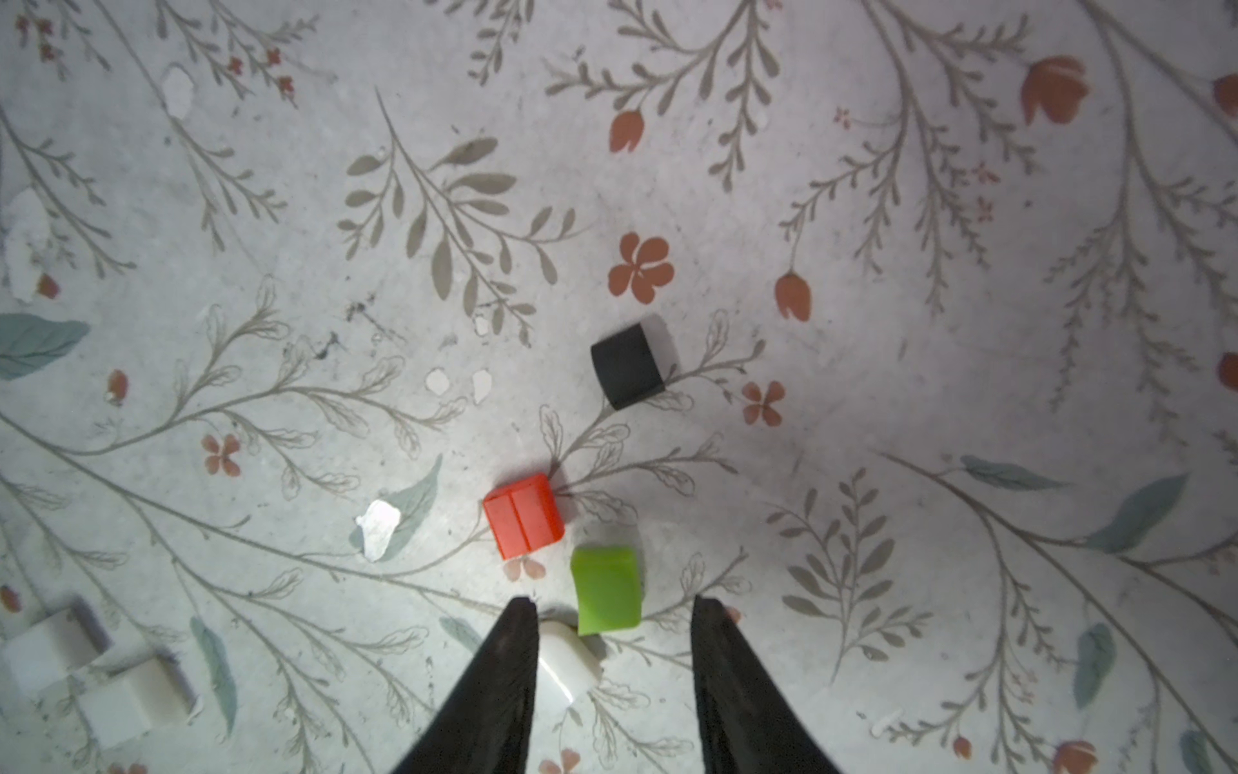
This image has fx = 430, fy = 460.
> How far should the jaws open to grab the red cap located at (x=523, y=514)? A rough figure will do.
2 centimetres.
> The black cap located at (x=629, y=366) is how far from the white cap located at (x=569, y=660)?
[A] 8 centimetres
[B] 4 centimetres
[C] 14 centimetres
[A] 8 centimetres
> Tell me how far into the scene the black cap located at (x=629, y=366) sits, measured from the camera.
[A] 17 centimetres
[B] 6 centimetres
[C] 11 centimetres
[C] 11 centimetres
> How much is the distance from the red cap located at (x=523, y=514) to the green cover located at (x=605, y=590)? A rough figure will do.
3 centimetres.
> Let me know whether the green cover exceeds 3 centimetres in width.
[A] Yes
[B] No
[B] No
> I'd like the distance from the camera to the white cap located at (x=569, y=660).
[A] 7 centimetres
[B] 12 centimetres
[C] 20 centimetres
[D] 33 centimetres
[B] 12 centimetres
